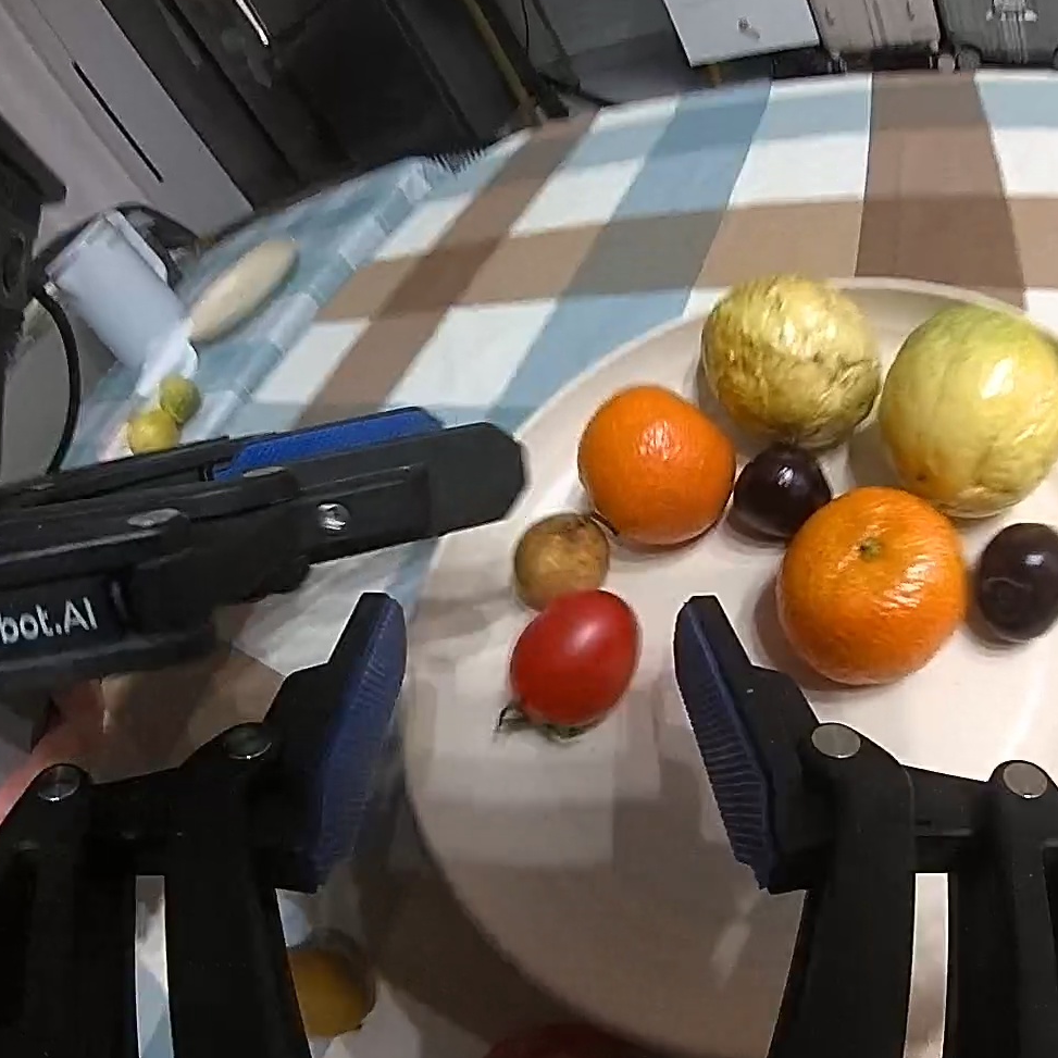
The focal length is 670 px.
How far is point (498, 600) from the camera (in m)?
0.187
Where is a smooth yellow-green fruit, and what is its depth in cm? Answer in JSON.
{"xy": [178, 393], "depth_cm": 63.5}
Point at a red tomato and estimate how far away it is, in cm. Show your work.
Pixel: (576, 652)
Edges: (524, 711), (628, 607)
Size in pixels = √((628 - 524)² + (711 - 607)²) = 147 px
True size ≈ 3.4 cm
Depth = focal length × true size / size in pixels = 670 × 3.4 / 147 = 15.5 cm
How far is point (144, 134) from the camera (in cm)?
252.7
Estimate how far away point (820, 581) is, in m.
0.123
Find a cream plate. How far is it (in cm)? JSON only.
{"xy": [589, 859], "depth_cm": 13.3}
